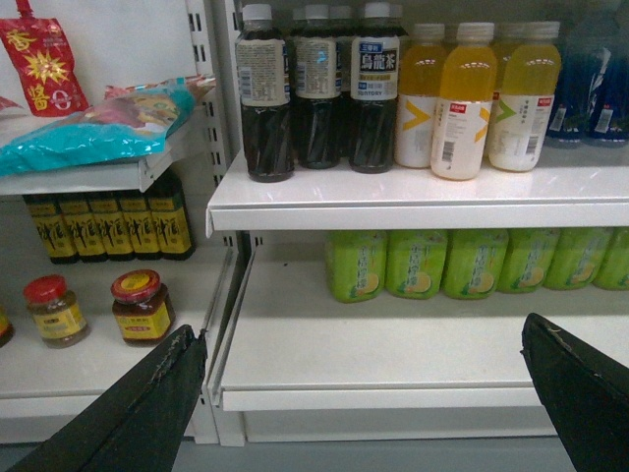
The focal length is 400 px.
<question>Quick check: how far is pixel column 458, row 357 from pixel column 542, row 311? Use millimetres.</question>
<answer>207 mm.</answer>
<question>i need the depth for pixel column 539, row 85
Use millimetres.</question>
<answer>502 mm.</answer>
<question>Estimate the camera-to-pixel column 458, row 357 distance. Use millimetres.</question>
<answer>615 mm.</answer>
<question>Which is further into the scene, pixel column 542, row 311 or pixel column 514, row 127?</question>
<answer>Pixel column 542, row 311.</answer>
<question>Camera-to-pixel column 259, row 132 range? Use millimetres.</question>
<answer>512 mm.</answer>
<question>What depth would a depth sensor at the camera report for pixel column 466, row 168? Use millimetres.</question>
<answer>523 mm.</answer>
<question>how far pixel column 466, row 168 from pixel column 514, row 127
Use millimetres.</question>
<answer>89 mm.</answer>
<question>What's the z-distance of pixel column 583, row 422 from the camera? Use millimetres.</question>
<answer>80 mm.</answer>
